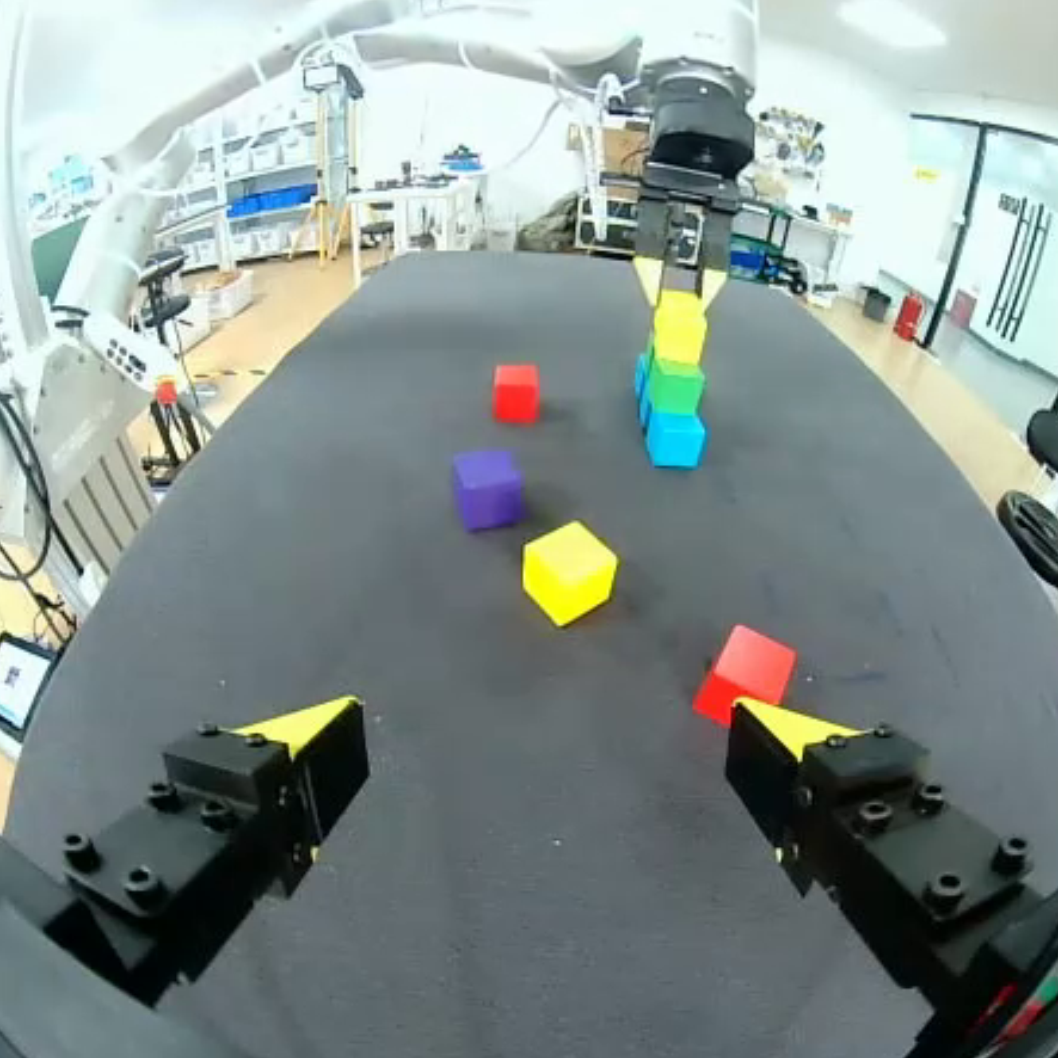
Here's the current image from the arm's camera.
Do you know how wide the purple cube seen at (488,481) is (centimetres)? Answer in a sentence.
I'd say 3.4 cm.
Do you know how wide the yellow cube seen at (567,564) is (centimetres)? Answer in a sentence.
I'd say 4.1 cm.
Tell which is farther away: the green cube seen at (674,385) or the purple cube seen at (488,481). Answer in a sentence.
The green cube is deeper.
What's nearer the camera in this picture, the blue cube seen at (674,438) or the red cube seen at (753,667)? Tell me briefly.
The red cube, it seems.
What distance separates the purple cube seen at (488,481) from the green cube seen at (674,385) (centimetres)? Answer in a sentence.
I'd say 14.0 cm.
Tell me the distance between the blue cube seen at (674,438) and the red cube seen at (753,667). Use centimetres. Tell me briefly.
roughly 17.5 cm
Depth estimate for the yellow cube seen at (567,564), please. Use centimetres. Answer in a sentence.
That's 21.7 cm.
